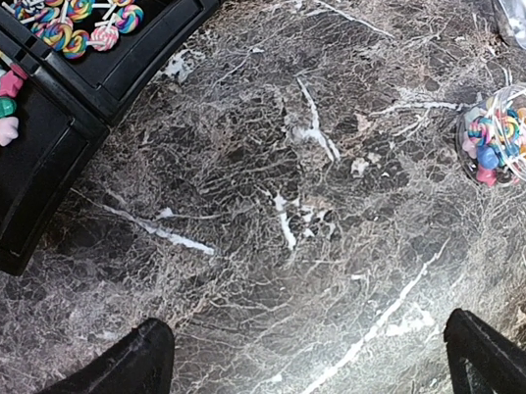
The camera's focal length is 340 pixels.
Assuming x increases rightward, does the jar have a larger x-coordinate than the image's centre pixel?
Yes.
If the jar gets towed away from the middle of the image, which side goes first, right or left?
Right.
